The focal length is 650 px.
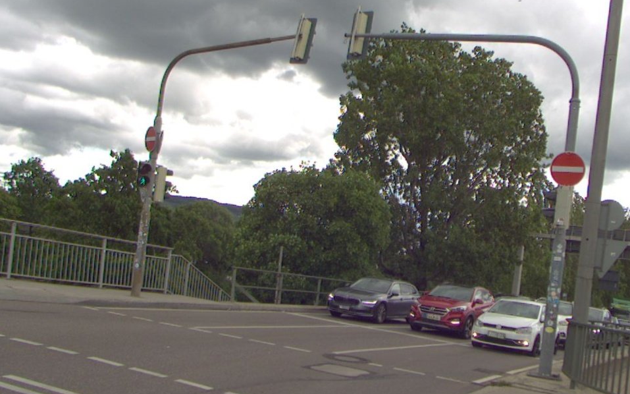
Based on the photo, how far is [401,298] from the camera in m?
21.9

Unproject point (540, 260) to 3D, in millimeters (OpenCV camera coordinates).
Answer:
(22588, 6029, 63535)

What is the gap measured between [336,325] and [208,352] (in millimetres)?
8431

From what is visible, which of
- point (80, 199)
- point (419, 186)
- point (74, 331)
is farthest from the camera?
point (419, 186)

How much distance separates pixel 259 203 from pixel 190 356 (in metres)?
24.0

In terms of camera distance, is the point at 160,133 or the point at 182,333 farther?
the point at 160,133

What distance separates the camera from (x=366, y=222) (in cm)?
3153

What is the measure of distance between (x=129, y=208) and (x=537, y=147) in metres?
32.0

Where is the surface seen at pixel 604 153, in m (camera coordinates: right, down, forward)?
(5.59, -0.81, 12.36)

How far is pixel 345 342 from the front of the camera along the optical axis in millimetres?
13514

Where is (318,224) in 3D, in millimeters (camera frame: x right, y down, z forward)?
(186, 1262, 31263)

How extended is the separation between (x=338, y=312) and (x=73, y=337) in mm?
12020

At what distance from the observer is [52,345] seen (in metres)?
8.66

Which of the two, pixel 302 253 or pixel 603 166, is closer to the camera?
pixel 603 166

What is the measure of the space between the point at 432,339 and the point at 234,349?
863 cm

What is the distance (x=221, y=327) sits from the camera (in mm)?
13360

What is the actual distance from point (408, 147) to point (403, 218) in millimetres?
6796

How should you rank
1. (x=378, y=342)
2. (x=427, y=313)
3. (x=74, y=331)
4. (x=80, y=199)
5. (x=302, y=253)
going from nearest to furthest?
(x=74, y=331), (x=378, y=342), (x=427, y=313), (x=80, y=199), (x=302, y=253)

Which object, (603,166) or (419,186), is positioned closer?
(603,166)

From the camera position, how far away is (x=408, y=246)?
4617 cm

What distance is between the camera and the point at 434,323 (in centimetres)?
1892

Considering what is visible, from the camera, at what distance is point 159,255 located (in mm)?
22736

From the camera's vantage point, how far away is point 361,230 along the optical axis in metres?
31.4
